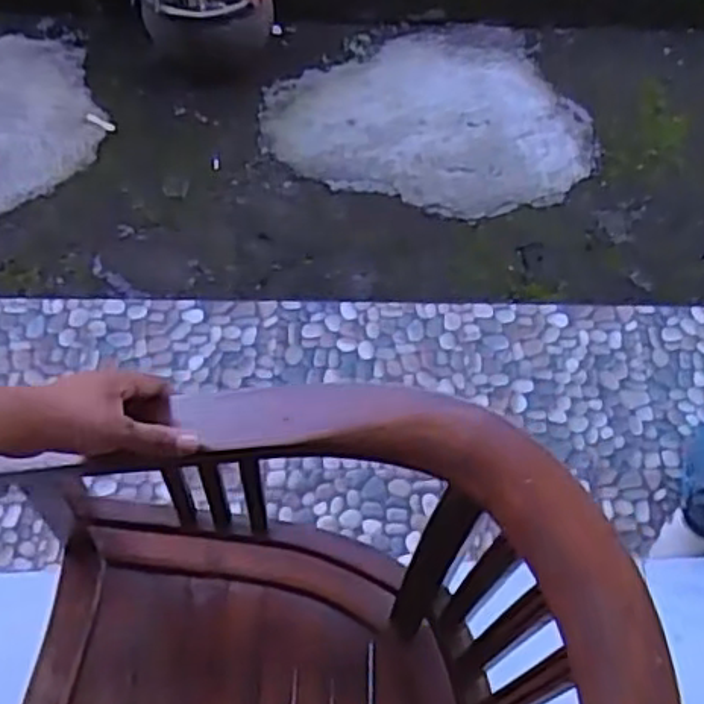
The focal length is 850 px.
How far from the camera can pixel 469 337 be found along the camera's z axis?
182.9cm

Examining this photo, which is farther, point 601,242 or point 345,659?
point 601,242

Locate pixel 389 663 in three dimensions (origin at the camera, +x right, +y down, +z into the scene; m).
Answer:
(0.042, 0.337, 0.928)

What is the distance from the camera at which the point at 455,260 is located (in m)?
2.049

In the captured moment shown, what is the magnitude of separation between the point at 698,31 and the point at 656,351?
1.020 metres

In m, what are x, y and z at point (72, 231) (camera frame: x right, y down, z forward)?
(-0.667, -0.292, 2.131)

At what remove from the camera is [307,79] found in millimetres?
2332

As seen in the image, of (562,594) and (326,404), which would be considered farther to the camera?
(326,404)

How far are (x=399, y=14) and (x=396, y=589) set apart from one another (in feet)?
6.509

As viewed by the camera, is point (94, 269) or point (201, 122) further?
point (201, 122)

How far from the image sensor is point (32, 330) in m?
1.842

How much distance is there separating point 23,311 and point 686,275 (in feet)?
4.814

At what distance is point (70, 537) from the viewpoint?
3.233ft

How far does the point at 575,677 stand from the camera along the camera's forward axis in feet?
1.889

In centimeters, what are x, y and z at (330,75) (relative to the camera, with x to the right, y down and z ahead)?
(-5.6, -75.7, 233.1)

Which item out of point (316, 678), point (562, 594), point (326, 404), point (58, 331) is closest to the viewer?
point (562, 594)

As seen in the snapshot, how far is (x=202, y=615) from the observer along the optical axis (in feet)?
3.181

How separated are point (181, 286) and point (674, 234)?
3.912 feet

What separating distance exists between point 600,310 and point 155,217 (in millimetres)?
1098

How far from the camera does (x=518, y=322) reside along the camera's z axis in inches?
72.26

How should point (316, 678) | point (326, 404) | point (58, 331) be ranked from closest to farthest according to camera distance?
1. point (326, 404)
2. point (316, 678)
3. point (58, 331)

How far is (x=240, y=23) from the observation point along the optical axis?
2.182 meters

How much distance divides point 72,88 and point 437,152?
0.970 m
